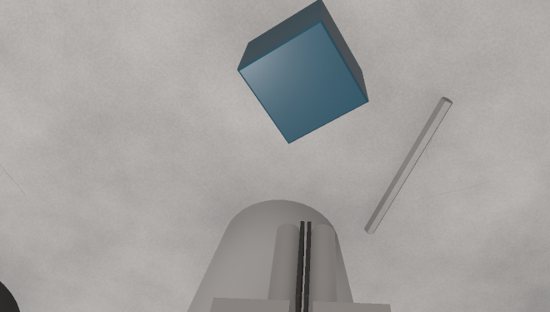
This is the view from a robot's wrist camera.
- Check which of the cube at [303, 72] and the point at [515, 189] is farther from the camera.
- The point at [515, 189].
- Where along the depth axis is the point at [447, 106], counting from the camera?
- 0.177 meters.
- Who's farther from the camera here, the point at [505, 252] or the point at [362, 107]?
- The point at [505, 252].
- distance from the cube at [303, 72] to the point at [362, 107]?
- 0.044 meters.
